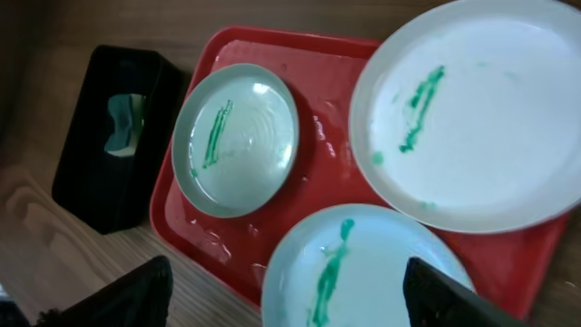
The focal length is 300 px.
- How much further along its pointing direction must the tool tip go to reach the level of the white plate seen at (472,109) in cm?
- Approximately 17.3 centimeters
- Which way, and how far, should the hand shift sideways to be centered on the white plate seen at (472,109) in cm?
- 15.5 centimeters right
